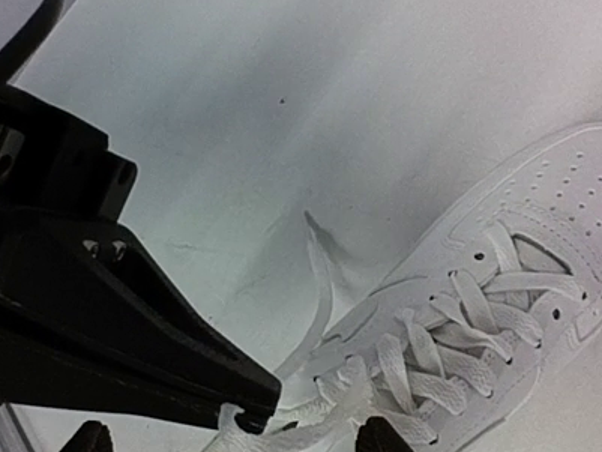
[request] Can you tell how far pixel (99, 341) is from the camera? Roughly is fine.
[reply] 0.12 m.
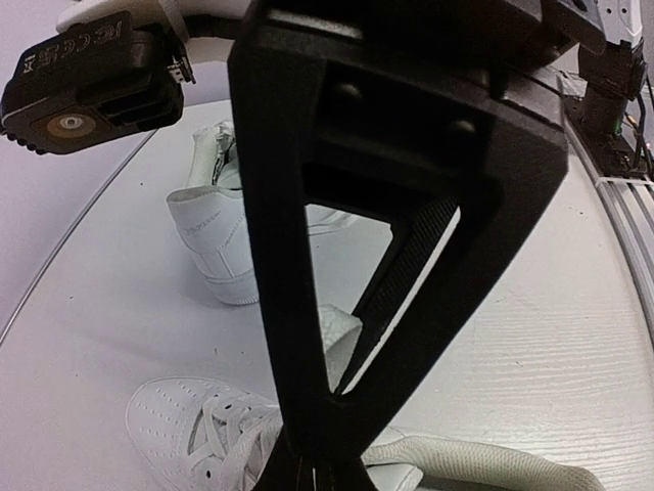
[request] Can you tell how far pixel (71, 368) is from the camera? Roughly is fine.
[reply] 0.28 m.
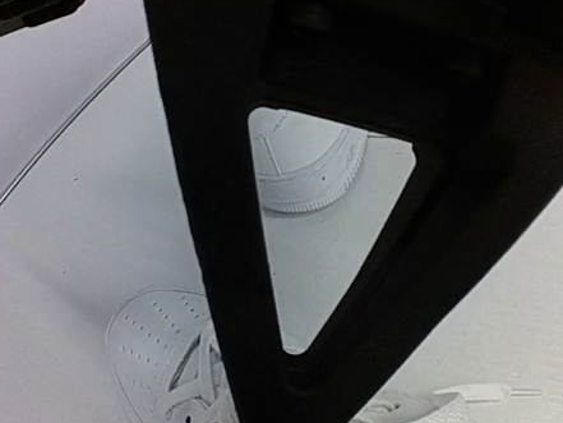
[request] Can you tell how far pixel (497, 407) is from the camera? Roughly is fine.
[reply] 0.18 m.
